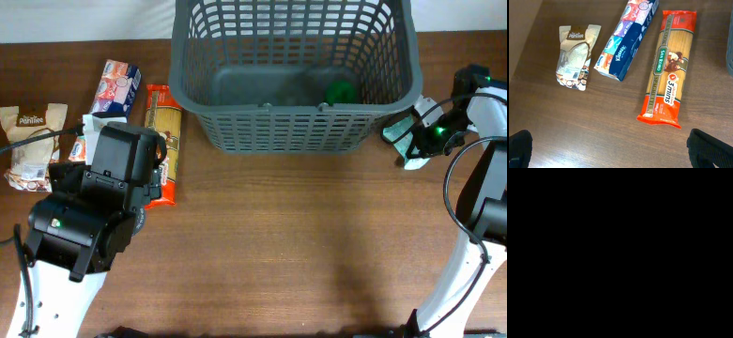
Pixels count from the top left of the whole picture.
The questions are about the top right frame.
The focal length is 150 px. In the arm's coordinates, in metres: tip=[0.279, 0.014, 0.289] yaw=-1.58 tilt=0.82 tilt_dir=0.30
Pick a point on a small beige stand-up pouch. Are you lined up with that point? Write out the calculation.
Small beige stand-up pouch: pixel (574, 56)
Where the gripper would land if lowered straight down: (652, 135)
Error right in the image ≈ -0.224 m
Error up in the image ≈ 0.234 m
Image right, in the arm's axes = (cos(yaw), sin(yaw)) = (cos(-1.58), sin(-1.58)) = (-0.009, -1.000)
Image up, in the arm's axes = (-sin(yaw), cos(yaw)) = (1.000, -0.009)
Move = error right × image right + error up × image up = -0.224 × (-0.009, -1.000) + 0.234 × (1.000, -0.009) = (0.236, 0.222) m
Target = tip + move = (0.279, 0.014) + (0.236, 0.222) = (0.515, 0.236) m
Distance to move = √(0.236² + 0.222²) = 0.324 m
Lined up (within 0.02 m)? 0.324 ≥ 0.02, so no
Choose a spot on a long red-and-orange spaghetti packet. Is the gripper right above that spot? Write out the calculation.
Long red-and-orange spaghetti packet: pixel (667, 70)
Where the gripper would land if lowered straight down: (652, 135)
Error right in the image ≈ 0.047 m
Error up in the image ≈ 0.148 m
Image right, in the arm's axes = (cos(yaw), sin(yaw)) = (cos(-1.58), sin(-1.58)) = (-0.009, -1.000)
Image up, in the arm's axes = (-sin(yaw), cos(yaw)) = (1.000, -0.009)
Move = error right × image right + error up × image up = 0.047 × (-0.009, -1.000) + 0.148 × (1.000, -0.009) = (0.148, -0.048) m
Target = tip + move = (0.279, 0.014) + (0.148, -0.048) = (0.427, -0.034) m
Distance to move = √(0.148² + (-0.048)²) = 0.156 m
Lined up (within 0.02 m)? 0.156 ≥ 0.02, so no
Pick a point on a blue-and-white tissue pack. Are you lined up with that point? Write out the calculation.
Blue-and-white tissue pack: pixel (626, 39)
Where the gripper would land if lowered straight down: (652, 135)
Error right in the image ≈ -0.046 m
Error up in the image ≈ 0.238 m
Image right, in the arm's axes = (cos(yaw), sin(yaw)) = (cos(-1.58), sin(-1.58)) = (-0.009, -1.000)
Image up, in the arm's axes = (-sin(yaw), cos(yaw)) = (1.000, -0.009)
Move = error right × image right + error up × image up = -0.046 × (-0.009, -1.000) + 0.238 × (1.000, -0.009) = (0.238, 0.044) m
Target = tip + move = (0.279, 0.014) + (0.238, 0.044) = (0.517, 0.058) m
Distance to move = √(0.238² + 0.044²) = 0.242 m
Lined up (within 0.02 m)? 0.242 ≥ 0.02, so no
